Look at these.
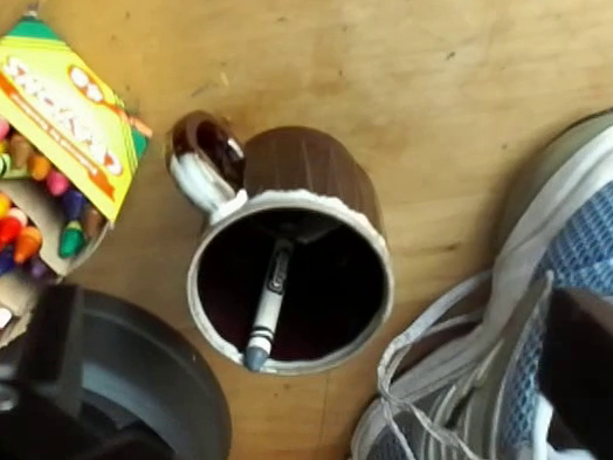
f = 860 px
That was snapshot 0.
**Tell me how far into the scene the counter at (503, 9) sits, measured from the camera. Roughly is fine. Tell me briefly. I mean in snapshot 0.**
Close to 35 centimetres.

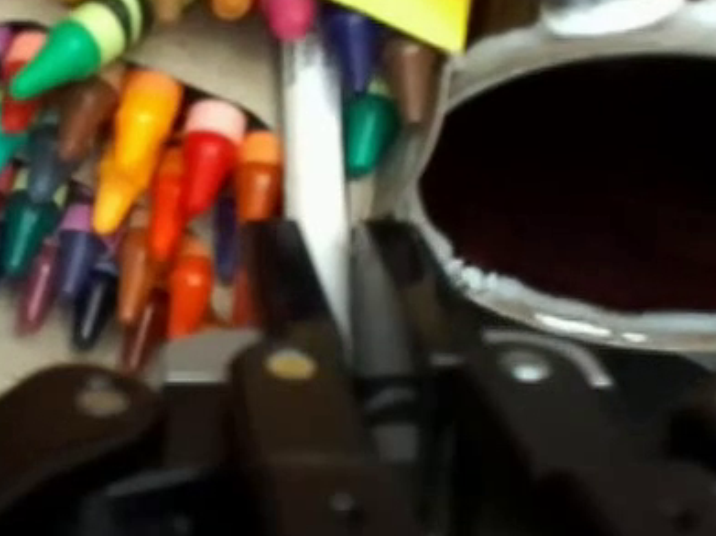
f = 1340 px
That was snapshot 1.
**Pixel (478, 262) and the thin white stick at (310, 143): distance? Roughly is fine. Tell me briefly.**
That's roughly 5 centimetres.

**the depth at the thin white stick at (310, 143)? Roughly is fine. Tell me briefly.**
The camera is 18 centimetres from the thin white stick at (310, 143).

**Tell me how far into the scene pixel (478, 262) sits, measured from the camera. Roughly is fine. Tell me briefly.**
About 23 centimetres from the camera.

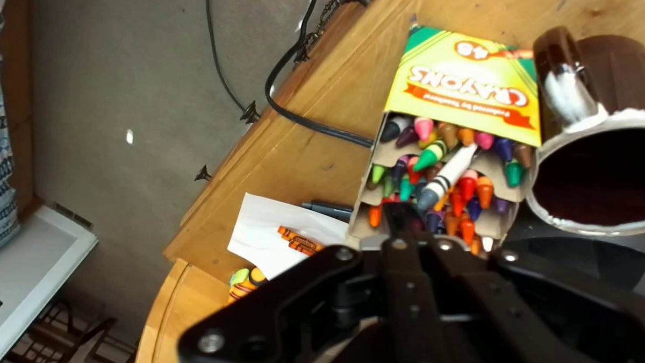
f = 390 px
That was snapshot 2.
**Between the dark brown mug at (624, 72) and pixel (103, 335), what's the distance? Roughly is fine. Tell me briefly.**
roughly 528 centimetres

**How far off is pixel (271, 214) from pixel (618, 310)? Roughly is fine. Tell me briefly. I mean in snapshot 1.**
7 centimetres or so.

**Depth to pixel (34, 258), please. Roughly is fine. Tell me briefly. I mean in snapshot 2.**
It's 270 centimetres away.

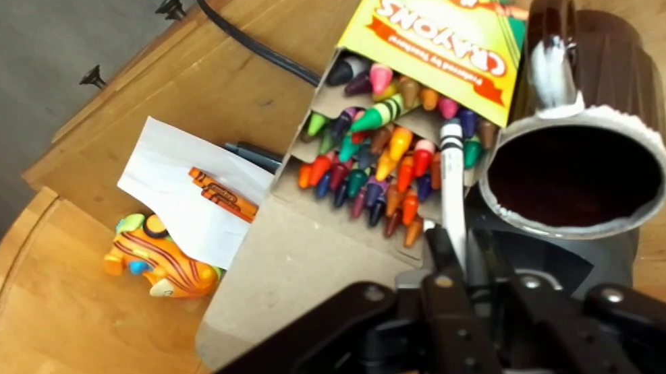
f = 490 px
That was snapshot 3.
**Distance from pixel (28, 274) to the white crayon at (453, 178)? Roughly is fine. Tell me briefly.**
They're about 55 centimetres apart.

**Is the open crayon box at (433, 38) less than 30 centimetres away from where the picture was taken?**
yes

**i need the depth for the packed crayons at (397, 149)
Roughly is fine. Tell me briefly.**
The depth is 20 centimetres.

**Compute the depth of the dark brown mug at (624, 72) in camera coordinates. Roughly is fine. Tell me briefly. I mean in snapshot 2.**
Depth: 18 centimetres.

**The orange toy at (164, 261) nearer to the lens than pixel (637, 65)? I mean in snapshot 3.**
no

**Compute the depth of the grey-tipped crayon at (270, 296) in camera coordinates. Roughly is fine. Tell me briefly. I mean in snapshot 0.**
32 centimetres from the camera.

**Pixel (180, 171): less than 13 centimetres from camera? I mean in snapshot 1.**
no

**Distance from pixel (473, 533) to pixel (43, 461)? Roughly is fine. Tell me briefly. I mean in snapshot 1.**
About 4 centimetres, straight-line.

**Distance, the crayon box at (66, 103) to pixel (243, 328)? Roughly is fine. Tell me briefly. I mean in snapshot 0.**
Estimated: 11 centimetres.

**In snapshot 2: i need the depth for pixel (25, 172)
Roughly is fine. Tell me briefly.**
It's about 224 centimetres away.

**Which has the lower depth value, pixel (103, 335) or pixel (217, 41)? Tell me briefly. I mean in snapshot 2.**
Pixel (217, 41) is closest.

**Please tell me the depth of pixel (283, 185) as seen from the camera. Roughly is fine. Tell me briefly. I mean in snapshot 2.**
40 centimetres.

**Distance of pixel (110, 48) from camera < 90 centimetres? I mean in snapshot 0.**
yes

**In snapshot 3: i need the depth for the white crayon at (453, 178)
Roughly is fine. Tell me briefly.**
Close to 19 centimetres.

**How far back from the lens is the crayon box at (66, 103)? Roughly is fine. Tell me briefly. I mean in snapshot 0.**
Maybe 32 centimetres.

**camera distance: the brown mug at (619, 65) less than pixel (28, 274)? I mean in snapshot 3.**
yes

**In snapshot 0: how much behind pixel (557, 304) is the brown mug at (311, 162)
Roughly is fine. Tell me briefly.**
About 16 centimetres.

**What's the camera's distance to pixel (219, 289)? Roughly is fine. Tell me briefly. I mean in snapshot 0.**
The depth is 34 centimetres.

